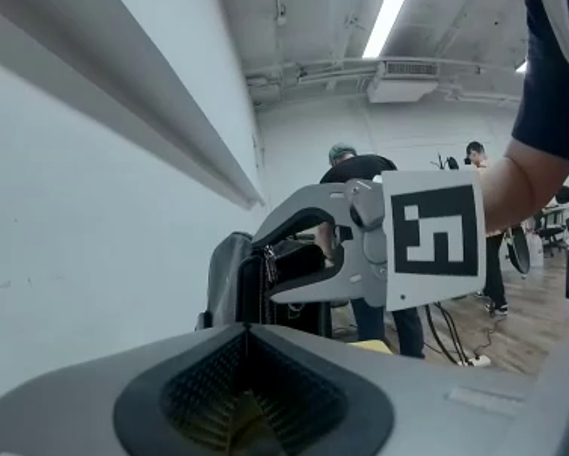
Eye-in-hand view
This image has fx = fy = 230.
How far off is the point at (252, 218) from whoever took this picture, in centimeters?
approx. 217.5 centimeters
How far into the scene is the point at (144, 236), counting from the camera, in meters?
approx. 0.544 meters
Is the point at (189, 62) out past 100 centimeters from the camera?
no
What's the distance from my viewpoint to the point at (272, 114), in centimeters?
approx. 312.5 centimeters
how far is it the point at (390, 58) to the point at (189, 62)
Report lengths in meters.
approx. 2.876 meters
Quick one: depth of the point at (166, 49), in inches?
approx. 14.9 inches
